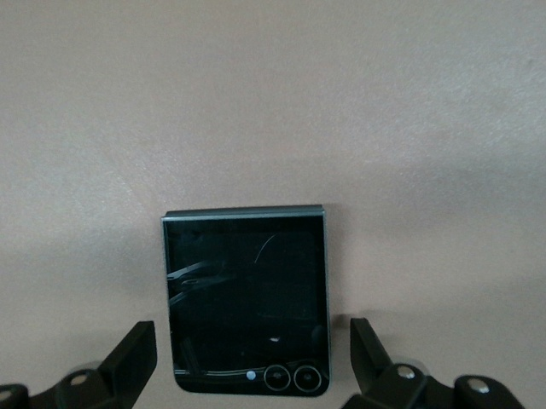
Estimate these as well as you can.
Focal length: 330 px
left-right and up-down from the gripper axis to the black glossy square phone located at (247,267) - left by 0.1 centimetres; up by 3.6 centimetres
camera-to-black glossy square phone located at (247,267) distance - 14.0 centimetres
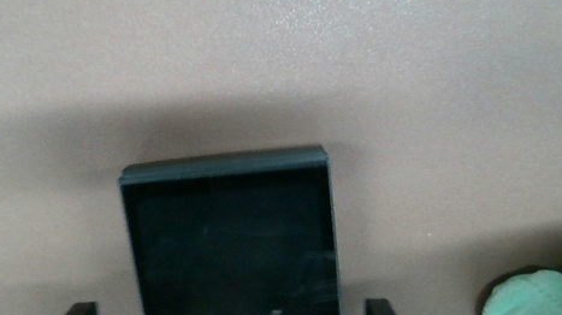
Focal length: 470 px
camera-to-phone located at (231,230) distance - 15.6 centimetres
